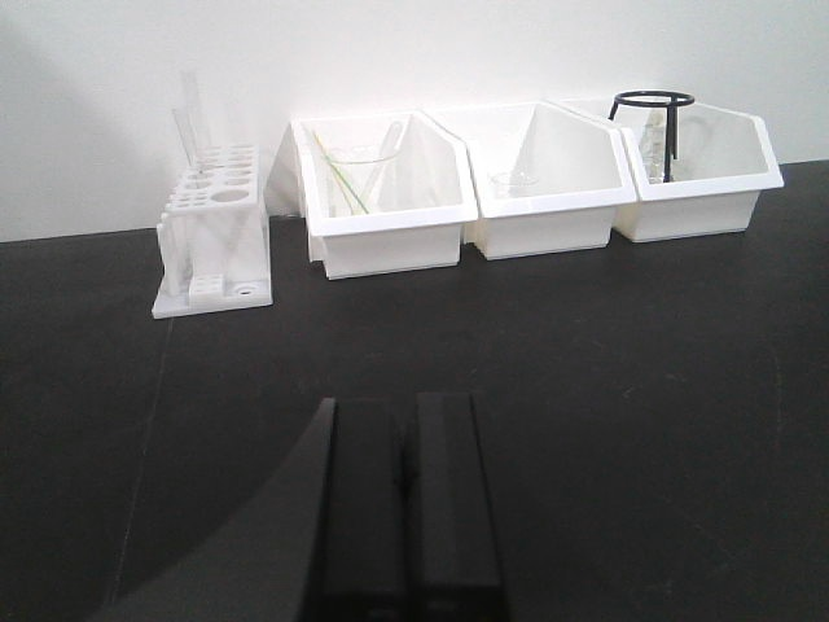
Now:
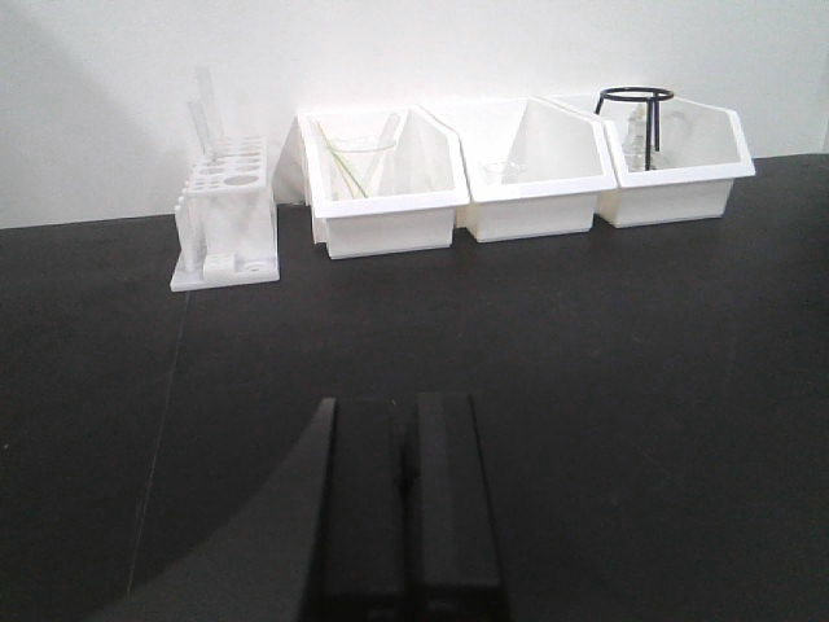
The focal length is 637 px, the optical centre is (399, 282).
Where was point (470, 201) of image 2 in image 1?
[479, 216]
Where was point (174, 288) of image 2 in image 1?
[156, 314]
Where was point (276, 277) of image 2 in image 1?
[269, 302]
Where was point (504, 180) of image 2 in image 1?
[514, 193]
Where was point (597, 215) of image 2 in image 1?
[615, 230]
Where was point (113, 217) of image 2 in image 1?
[93, 231]
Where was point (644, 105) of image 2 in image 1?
[662, 111]
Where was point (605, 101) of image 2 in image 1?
[620, 106]
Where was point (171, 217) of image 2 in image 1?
[154, 232]
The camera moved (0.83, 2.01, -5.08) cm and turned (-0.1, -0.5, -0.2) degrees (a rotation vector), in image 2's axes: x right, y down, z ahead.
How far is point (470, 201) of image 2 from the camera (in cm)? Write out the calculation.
In image 1: (479, 216)
Lens distortion: small
Without the rotation = (479, 216) rotated by (0.1, 0.5, 0.2) degrees = (485, 215)
Shift in x = 485 - 470 = 15 px
Pixels from centre = 485 - 399 = 86 px
Depth = (focal length * move right - pixels from centre * move ahead) / shift = (637 * 0.83 - 86 * (-5.08)) / 15 = (528.71 - (-436.88)) / 15 = 965.59 / 15 = 64.4 cm
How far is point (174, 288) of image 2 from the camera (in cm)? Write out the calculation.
In image 1: (156, 314)
Lens distortion: small
Without the rotation = (156, 314) rotated by (0.1, 0.5, 0.2) degrees = (162, 312)
Shift in y = 312 - 288 = 24 px
Pixels from centre = 312 - 282 = 30 px
Depth = (focal length * move down - pixels from centre * move ahead) / shift = (637 * 2.01 - 30 * (-5.08)) / 24 = (1280.37 - (-152.4)) / 24 = 1432.77 / 24 = 59.7 cm
